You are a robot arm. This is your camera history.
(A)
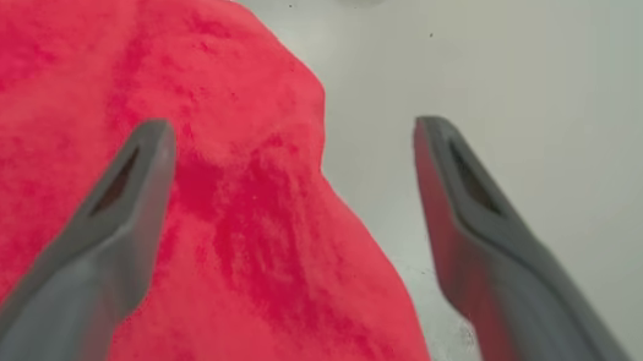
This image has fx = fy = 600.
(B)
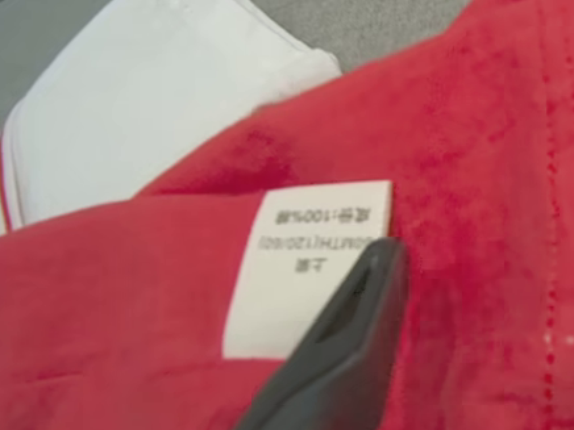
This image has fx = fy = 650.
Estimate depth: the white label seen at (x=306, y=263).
121 mm
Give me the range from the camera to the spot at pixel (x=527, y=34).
106 mm
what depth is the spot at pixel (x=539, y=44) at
103 mm
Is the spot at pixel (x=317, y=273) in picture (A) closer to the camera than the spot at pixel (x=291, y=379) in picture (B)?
no
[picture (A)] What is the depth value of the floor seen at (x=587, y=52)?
1066 mm
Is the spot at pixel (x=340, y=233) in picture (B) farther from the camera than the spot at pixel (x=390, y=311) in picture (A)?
no
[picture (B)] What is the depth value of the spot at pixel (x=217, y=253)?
135 mm
